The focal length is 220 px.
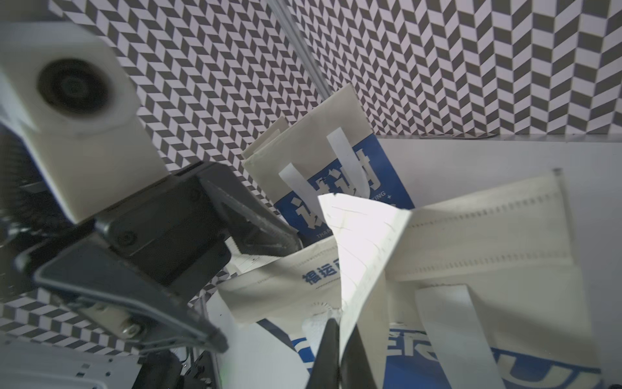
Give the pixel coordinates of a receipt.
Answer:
(363, 242)

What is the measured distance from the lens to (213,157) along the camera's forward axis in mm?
611

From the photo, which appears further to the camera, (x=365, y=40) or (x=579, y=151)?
(x=365, y=40)

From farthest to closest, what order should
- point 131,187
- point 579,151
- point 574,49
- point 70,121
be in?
1. point 579,151
2. point 574,49
3. point 131,187
4. point 70,121

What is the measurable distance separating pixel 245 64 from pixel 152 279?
2.104ft

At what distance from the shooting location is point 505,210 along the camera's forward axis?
67 mm

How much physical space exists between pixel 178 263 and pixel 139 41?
1.897 ft

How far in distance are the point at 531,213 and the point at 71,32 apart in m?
0.176

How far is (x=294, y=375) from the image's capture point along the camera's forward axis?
13.81 inches

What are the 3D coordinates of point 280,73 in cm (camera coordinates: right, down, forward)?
(-12.9, -35.6, 64.8)

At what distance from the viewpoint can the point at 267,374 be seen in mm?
377

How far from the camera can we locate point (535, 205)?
0.062 metres

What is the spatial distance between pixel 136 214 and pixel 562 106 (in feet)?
1.827

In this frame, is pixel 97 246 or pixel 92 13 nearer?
pixel 97 246

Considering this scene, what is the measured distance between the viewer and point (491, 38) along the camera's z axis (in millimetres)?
350

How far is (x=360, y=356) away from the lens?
67mm

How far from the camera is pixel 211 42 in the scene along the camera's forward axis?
538mm

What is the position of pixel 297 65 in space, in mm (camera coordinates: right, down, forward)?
(-79, -392, 669)
